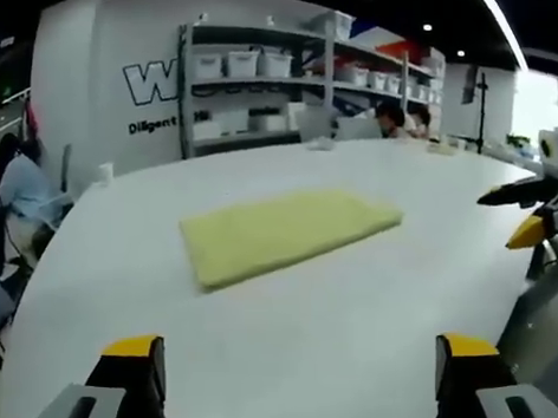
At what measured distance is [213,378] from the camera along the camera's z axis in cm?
17.6

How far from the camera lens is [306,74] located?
2.525 meters

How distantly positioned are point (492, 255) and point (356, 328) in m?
0.296

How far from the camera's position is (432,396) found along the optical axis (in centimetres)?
13.5

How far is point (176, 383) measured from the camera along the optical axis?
0.168 meters

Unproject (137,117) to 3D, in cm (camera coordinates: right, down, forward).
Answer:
(-147.4, -95.4, 218.0)

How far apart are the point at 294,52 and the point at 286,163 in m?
2.664

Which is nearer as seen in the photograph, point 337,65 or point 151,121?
point 151,121

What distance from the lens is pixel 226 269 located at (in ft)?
1.024

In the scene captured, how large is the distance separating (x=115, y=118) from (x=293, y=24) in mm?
2409

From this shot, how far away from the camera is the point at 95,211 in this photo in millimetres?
560

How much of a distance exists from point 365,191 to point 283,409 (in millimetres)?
531

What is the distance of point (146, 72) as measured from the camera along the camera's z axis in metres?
2.057

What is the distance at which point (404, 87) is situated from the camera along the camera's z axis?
304.0cm

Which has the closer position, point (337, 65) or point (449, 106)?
point (337, 65)

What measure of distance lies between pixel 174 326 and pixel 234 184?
0.477 m

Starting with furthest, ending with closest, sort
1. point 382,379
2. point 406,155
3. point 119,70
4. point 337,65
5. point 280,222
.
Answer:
point 337,65 > point 119,70 > point 406,155 > point 280,222 > point 382,379

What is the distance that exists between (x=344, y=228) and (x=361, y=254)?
2.74 inches

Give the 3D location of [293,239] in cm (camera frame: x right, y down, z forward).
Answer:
(2.2, 4.6, 38.2)

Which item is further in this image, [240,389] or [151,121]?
[151,121]

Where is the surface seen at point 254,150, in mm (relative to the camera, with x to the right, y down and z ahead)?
(-118, -278, 1172)

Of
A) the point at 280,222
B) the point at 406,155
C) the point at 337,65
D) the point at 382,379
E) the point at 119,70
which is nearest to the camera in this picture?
the point at 382,379

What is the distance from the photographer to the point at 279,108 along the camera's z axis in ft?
9.774
